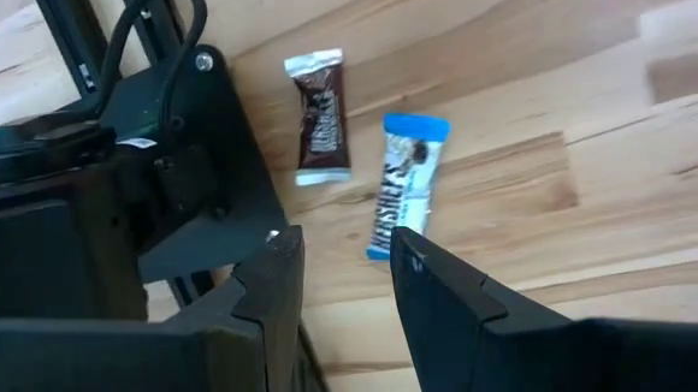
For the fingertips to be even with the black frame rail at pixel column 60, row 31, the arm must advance 6in.
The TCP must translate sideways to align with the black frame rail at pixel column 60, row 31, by 6in left.
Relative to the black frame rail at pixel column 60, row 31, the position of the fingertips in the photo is lower.
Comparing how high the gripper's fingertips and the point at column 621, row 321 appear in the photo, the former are higher.
